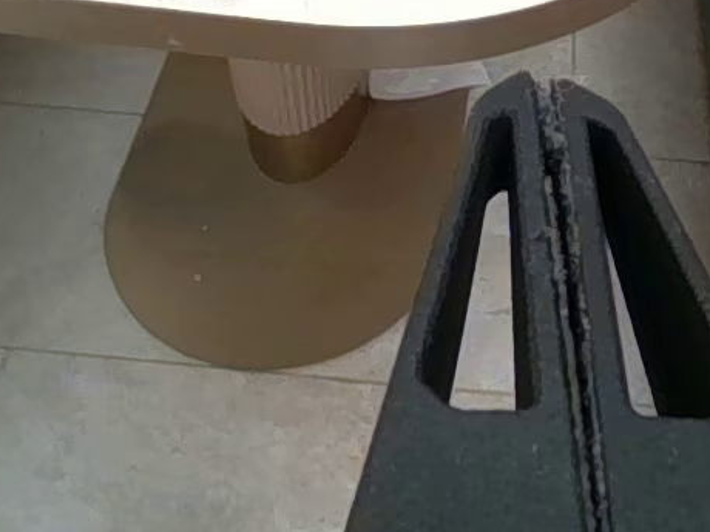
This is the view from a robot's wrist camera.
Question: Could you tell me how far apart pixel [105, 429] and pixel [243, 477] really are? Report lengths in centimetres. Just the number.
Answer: 15.2

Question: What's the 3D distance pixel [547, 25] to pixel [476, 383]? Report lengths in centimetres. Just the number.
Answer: 77.5

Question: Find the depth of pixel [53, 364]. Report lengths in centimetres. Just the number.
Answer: 109.1

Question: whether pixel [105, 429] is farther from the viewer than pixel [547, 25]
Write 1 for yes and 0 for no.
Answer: 1

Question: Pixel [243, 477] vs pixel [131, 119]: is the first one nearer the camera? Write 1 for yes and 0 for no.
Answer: 1

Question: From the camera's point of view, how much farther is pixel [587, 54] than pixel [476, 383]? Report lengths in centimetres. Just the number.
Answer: 21.6

